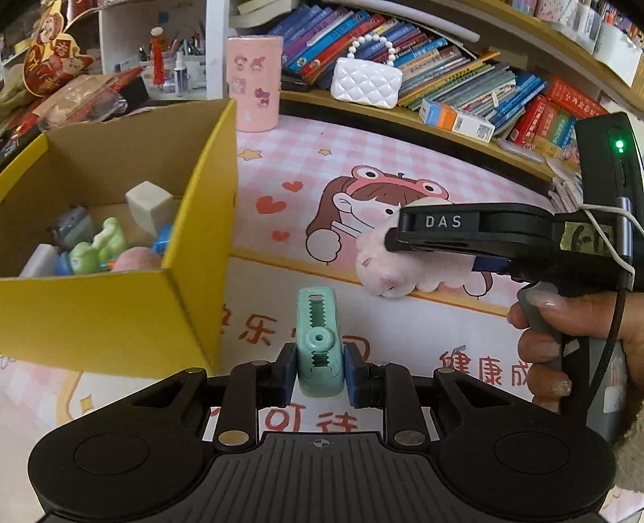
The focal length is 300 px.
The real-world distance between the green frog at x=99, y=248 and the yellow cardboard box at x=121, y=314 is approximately 14 cm.
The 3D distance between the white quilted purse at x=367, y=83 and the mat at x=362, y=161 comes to 19 cm.
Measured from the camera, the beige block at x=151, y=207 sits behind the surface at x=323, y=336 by 11 cm.
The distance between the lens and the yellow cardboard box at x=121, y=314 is 12 cm.
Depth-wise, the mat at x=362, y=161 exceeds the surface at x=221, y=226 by 21 cm.
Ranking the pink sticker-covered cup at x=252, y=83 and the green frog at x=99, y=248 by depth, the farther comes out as the pink sticker-covered cup.
